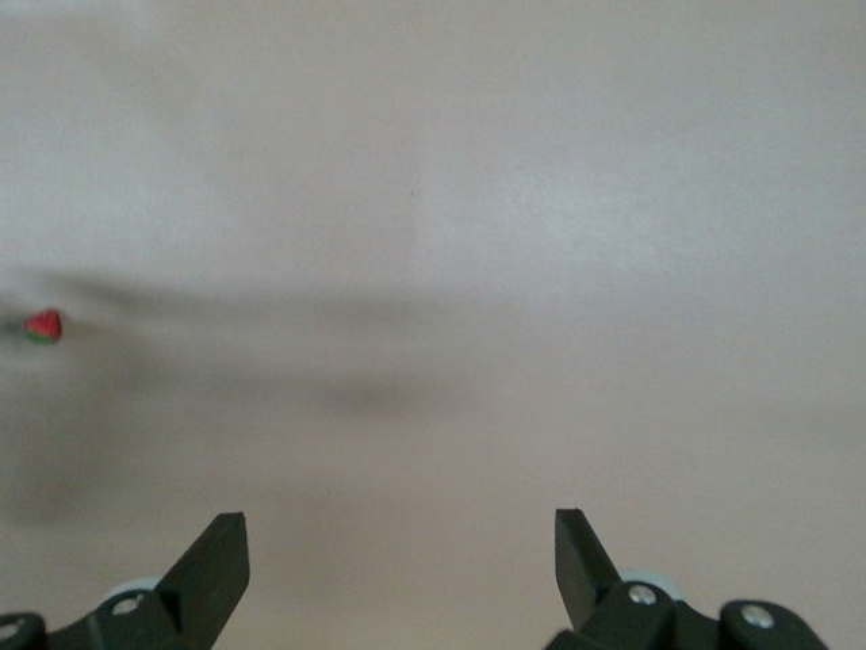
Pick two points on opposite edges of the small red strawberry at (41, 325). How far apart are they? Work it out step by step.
Actual size ≈ 3.8 cm
Edges: (25, 325), (60, 325)
Size in pixels = 60 - 25 = 35 px
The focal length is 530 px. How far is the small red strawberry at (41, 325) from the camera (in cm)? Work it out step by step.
Distance from the camera = focal length * actual size / size in pixels = 530 * 3.8 / 35 = 57.5 cm
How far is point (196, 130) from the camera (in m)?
0.52
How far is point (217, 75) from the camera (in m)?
0.51
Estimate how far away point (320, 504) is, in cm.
56.2
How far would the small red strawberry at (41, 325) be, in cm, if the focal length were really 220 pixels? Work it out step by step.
Distance from the camera = focal length * actual size / size in pixels = 220 * 3.8 / 35 = 23.9 cm
